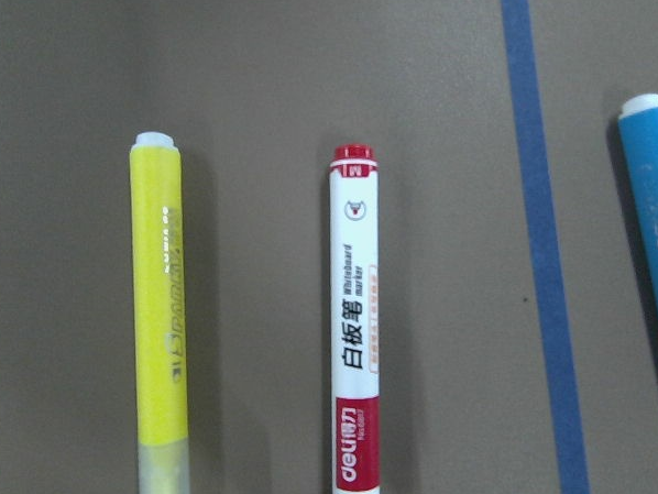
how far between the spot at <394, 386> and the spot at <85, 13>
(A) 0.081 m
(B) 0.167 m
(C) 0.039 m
B
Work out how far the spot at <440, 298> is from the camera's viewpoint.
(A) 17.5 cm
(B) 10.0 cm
A
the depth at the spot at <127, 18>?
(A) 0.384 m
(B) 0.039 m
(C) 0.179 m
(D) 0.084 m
C
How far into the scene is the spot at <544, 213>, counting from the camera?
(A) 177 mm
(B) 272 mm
A
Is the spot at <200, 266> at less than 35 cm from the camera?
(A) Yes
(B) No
A
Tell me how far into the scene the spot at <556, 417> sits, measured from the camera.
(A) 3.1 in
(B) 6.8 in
B
